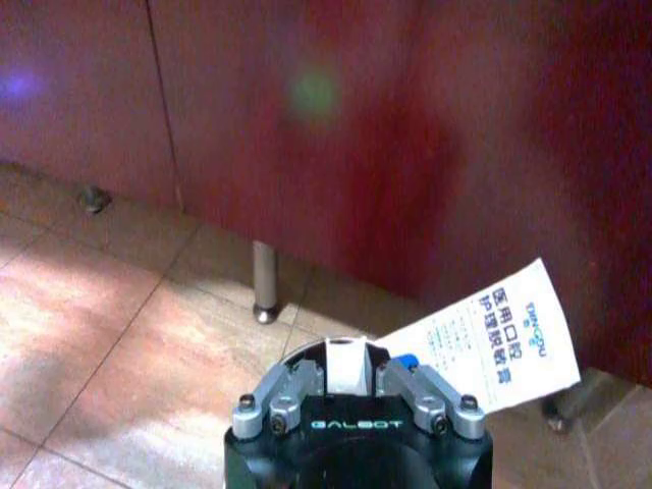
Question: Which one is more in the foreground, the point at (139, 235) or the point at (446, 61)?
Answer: point at (446, 61)

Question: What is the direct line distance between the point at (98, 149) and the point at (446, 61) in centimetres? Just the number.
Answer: 54.1

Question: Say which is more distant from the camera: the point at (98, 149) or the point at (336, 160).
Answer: point at (98, 149)

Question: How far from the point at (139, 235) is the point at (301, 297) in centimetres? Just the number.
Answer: 41.5

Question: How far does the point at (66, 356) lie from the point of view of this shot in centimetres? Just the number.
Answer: 60.1

